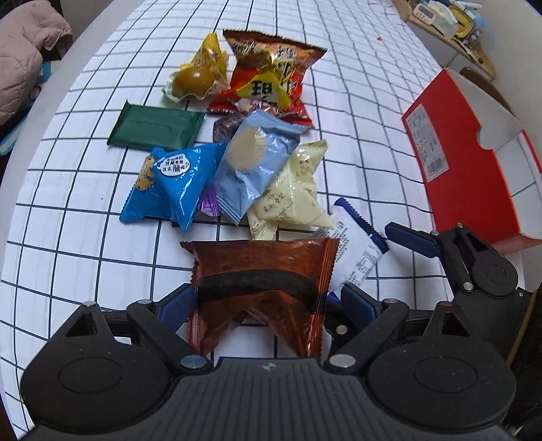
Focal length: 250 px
Input: What's the distance between the spot at (x=151, y=145) and the spot at (x=170, y=256)? Give it in cm. Return JSON.
Output: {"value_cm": 10.1}
Input: Is the spot at (x=430, y=229) at less than 60 cm from the camera? Return JSON.
Output: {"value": true}
Input: How far from the spot at (x=311, y=139) is the spot at (x=430, y=229)? Give it in cm. Return JSON.
Output: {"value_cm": 16.9}
Input: How far away from the viewer does the spot at (x=311, y=139) sit? Give it in cm. Return JSON.
Output: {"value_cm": 24.8}
Input: farther from camera: the spot at (x=247, y=165) than the spot at (x=151, y=145)? Return JSON.
Output: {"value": false}
Input: Can you measure the spot at (x=117, y=248) to the spot at (x=247, y=165)? Give it in cm. Return JSON.
Output: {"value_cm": 12.0}
Input: The spot at (x=170, y=256) is how far from the camera? Give it in cm. Return JSON.
Output: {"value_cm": 18.2}
